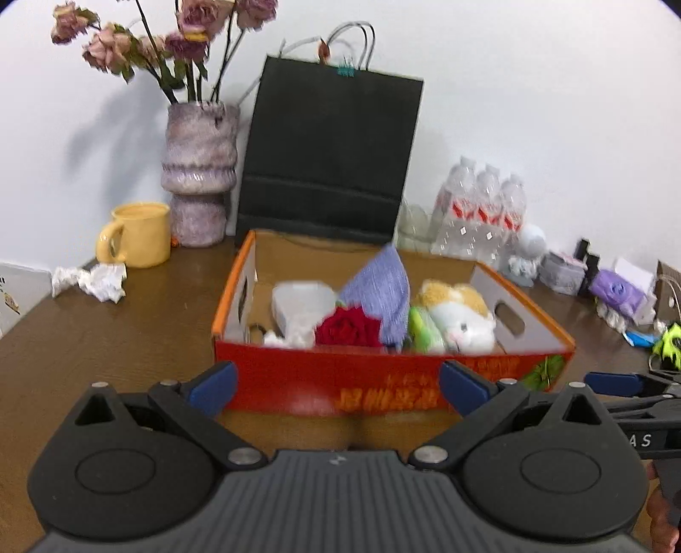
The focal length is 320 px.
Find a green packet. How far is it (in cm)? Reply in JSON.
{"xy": [422, 332], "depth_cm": 27.9}
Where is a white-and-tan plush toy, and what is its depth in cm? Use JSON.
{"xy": [458, 317], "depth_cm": 30.9}
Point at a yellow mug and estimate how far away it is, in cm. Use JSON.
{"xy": [141, 234], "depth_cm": 38.0}
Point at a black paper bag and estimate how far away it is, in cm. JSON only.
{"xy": [328, 153], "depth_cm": 45.5}
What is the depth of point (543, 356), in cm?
23.9
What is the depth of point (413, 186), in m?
0.599
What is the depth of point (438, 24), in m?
0.442
